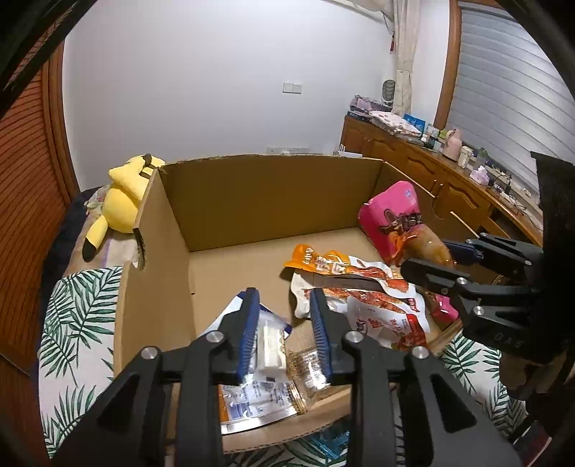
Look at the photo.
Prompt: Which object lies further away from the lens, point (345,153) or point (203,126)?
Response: point (345,153)

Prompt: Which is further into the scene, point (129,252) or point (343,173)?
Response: point (129,252)

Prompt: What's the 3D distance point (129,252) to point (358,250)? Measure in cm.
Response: 64 cm

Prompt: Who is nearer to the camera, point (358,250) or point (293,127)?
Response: point (358,250)

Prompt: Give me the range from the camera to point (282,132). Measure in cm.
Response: 180 cm

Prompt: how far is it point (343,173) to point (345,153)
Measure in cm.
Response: 179 cm

